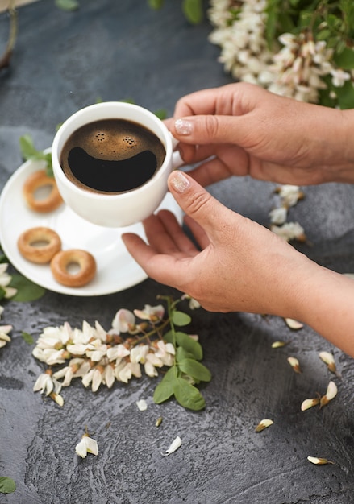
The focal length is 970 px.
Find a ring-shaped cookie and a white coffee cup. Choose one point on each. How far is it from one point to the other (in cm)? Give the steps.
Ring-shaped cookie: pixel (75, 259), depth ≈ 81.3 cm
White coffee cup: pixel (114, 201), depth ≈ 69.8 cm
Gap in the image plane ≈ 5.9 cm
Depth gap = 81.3 − 69.8 = 11.5 cm
Total distance = √(gap in the image plane² + depth gap²) = √(5.9² + 11.5²) = 12.9 cm
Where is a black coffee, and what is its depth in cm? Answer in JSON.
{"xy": [111, 156], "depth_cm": 73.3}
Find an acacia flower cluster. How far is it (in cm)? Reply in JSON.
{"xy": [104, 351], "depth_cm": 77.8}
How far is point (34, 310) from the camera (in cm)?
81.4
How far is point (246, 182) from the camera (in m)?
0.892
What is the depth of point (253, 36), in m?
0.898
